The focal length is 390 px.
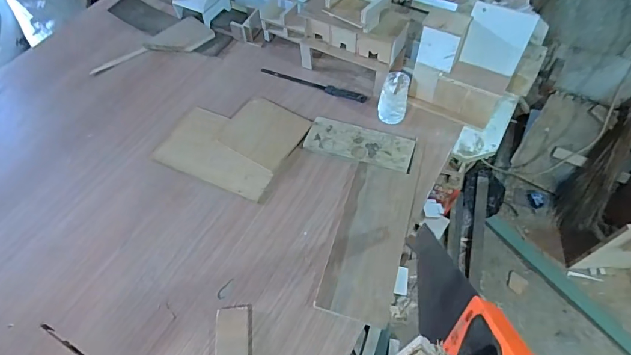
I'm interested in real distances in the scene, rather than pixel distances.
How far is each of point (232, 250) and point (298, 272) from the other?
143 mm

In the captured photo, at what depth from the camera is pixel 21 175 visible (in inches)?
35.33

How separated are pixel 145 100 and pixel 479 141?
83.7 centimetres

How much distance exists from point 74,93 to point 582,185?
1.769 metres

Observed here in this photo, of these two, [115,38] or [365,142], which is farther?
[115,38]

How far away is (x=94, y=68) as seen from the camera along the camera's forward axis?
1.099 meters

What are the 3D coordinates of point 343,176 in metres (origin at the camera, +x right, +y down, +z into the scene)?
(0.061, -0.002, 0.844)

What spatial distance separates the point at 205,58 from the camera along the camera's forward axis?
1088mm

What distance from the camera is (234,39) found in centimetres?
110.3

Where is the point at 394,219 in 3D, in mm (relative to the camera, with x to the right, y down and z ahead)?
(158, 84, 778)

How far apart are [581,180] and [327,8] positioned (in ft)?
4.132

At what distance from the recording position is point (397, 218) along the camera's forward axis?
2.555ft

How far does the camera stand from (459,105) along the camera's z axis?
2.960 ft

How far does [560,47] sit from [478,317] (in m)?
1.454

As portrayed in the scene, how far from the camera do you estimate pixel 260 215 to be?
81.4 centimetres

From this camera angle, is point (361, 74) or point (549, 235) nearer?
point (361, 74)

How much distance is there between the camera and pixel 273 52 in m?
1.068

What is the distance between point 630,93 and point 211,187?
149.6 cm

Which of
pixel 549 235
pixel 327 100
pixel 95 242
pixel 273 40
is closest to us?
pixel 95 242

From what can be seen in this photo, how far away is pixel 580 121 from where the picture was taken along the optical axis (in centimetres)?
149.9

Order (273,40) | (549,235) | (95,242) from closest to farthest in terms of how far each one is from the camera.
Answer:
(95,242), (273,40), (549,235)

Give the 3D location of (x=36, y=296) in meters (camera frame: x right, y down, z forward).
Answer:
(-0.536, 0.229, 0.747)

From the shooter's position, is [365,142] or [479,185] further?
[479,185]
